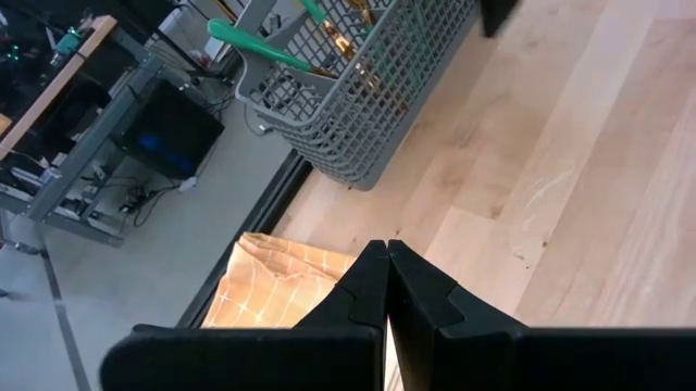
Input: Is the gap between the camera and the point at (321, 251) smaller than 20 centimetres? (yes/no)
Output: no
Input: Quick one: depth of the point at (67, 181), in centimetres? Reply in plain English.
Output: The point at (67, 181) is at a depth of 205.6 centimetres.
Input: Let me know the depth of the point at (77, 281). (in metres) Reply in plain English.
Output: The estimated depth of the point at (77, 281) from the camera is 2.385 metres.
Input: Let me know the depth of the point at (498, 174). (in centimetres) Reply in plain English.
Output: The estimated depth of the point at (498, 174) from the camera is 34.5 centimetres.
